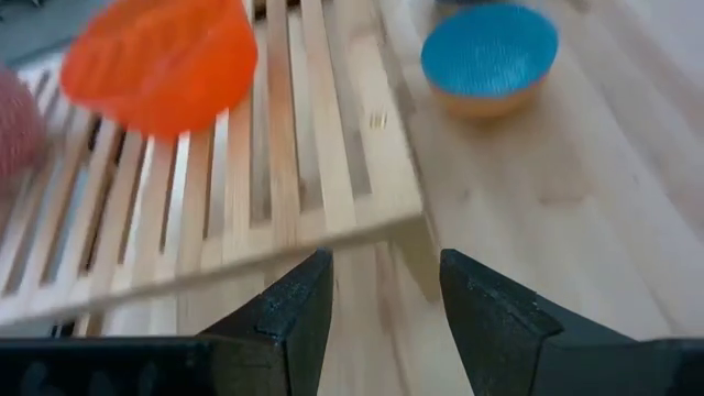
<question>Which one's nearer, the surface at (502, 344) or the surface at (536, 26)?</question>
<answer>The surface at (502, 344)</answer>
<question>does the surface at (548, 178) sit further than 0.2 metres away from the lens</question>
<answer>Yes</answer>
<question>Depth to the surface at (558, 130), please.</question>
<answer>Roughly 0.327 metres</answer>
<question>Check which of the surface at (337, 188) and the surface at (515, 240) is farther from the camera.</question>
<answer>The surface at (515, 240)</answer>
